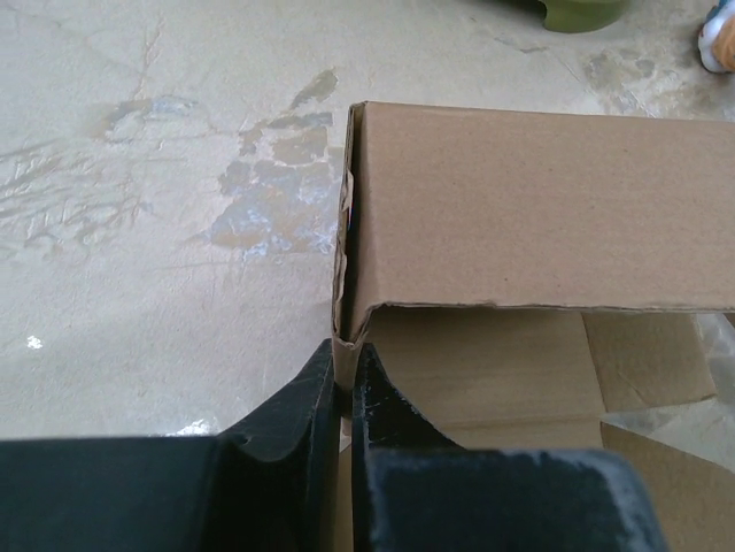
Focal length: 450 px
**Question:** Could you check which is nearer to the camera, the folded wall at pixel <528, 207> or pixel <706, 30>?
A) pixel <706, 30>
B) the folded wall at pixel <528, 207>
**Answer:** B

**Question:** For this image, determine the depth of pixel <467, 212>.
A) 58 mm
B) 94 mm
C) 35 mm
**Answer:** B

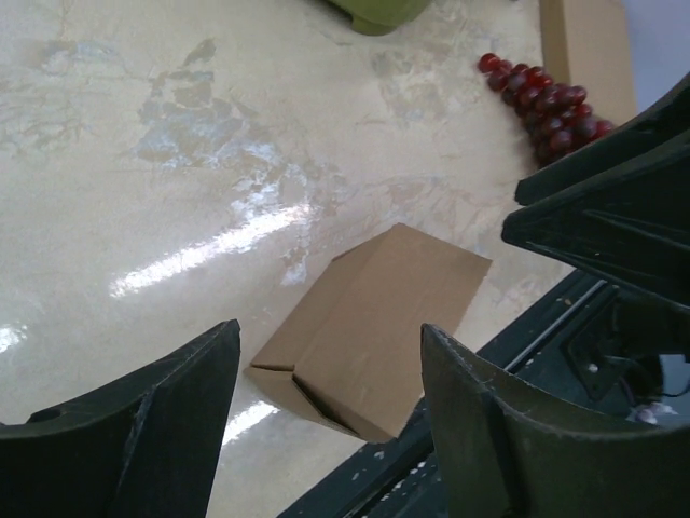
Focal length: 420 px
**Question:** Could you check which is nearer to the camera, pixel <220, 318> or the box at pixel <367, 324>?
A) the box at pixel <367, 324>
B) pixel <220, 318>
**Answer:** A

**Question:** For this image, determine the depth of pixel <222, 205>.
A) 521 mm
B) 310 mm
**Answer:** B

